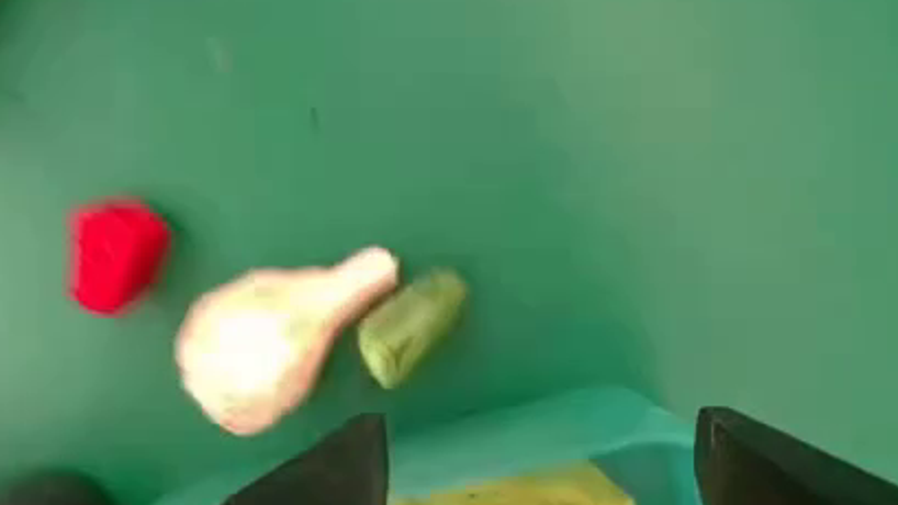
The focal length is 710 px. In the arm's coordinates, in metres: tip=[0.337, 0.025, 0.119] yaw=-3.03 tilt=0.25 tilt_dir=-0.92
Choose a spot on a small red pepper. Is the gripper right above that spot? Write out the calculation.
Small red pepper: pixel (121, 236)
Spot straight below the gripper: (544, 332)
Error right in the picture ≈ -0.126 m
Error up in the picture ≈ 0.031 m
Picture right, in the arm's axes = (cos(yaw), sin(yaw)) = (cos(-3.03), sin(-3.03)) = (-0.994, -0.111)
Picture up, in the arm's axes = (-sin(yaw), cos(yaw)) = (0.111, -0.994)
Move = error right × picture right + error up × picture up = -0.126 × (-0.994, -0.111) + 0.031 × (0.111, -0.994) = (0.129, -0.017) m
New position = tip + move = (0.337, 0.025) + (0.129, -0.017) = (0.466, 0.008) m
Length of the move = √(0.129² + (-0.017)²) = 0.130 m
Lined up (within 0.02 m)? 0.130 ≥ 0.02, so no
